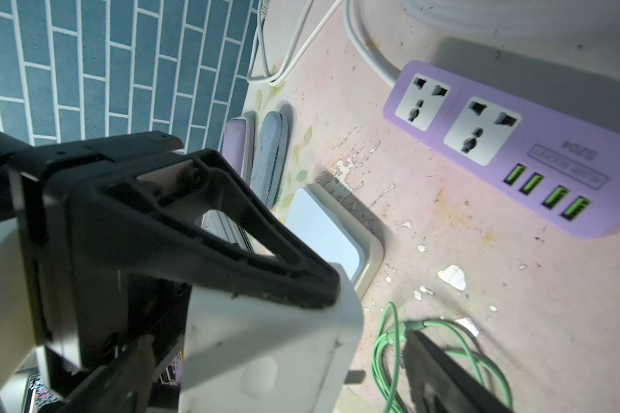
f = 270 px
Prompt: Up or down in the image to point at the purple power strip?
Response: up

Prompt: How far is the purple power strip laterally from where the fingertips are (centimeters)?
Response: 14.4 right

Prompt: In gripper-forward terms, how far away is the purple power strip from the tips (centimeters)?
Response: 9.8

